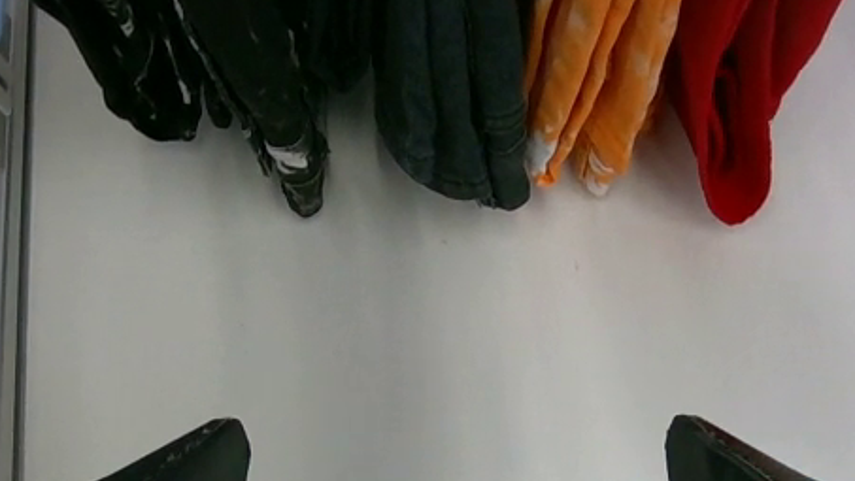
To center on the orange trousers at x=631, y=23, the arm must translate right.
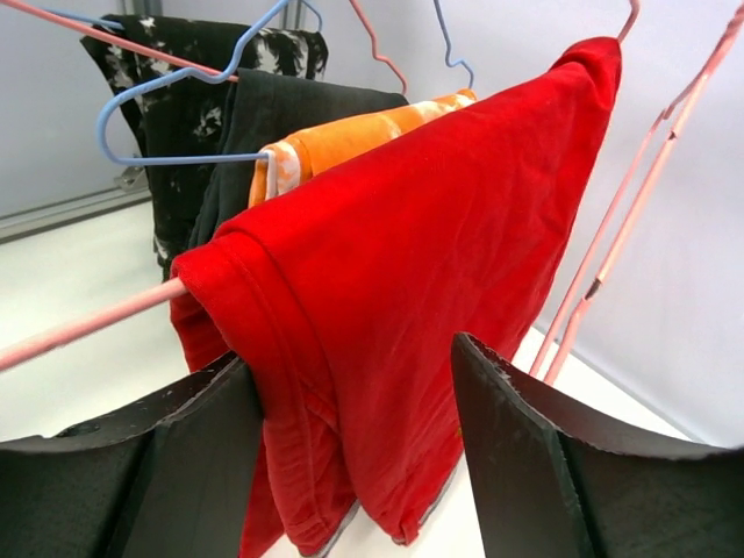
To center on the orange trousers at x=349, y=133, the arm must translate left.
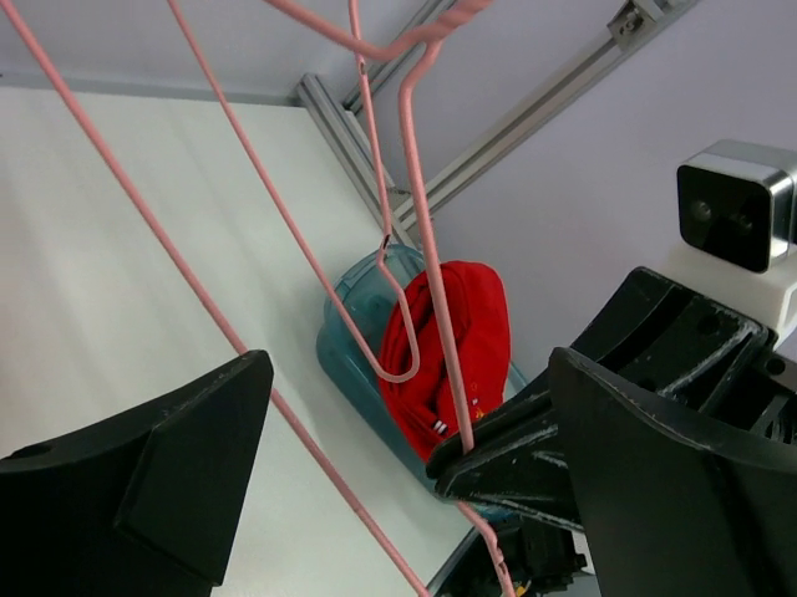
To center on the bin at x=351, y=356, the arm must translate left.
